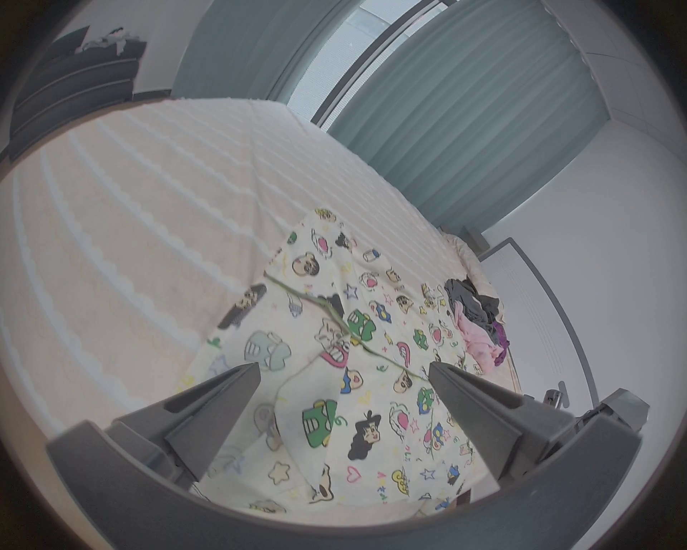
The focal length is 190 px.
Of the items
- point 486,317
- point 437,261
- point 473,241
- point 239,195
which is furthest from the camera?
point 473,241

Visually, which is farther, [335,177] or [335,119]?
[335,119]

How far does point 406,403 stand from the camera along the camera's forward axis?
24.0 cm

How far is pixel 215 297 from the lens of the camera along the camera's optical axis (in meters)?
0.17

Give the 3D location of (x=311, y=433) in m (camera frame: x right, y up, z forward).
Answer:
(-0.028, -0.141, 0.133)

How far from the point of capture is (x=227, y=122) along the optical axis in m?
0.38

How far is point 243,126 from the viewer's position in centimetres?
41.9

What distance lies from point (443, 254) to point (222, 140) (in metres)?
1.05

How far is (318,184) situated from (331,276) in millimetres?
305

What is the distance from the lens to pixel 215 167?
267 mm

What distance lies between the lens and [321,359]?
20.1cm

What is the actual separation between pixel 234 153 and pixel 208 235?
25.2 centimetres

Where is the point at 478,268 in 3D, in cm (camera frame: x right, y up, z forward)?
(92.4, 4.8, 108.9)

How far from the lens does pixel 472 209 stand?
1488 millimetres

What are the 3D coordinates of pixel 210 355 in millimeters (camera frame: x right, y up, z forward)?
(-118, -72, 136)

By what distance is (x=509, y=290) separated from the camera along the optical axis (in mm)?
1077

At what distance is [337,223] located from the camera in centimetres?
39.5

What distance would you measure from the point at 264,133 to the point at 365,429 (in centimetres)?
74.9

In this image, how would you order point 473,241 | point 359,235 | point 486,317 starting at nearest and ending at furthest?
point 359,235, point 486,317, point 473,241

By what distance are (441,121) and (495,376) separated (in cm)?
161.7

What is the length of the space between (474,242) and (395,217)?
1277 mm

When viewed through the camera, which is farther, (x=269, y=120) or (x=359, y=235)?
(x=269, y=120)

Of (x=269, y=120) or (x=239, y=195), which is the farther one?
(x=269, y=120)
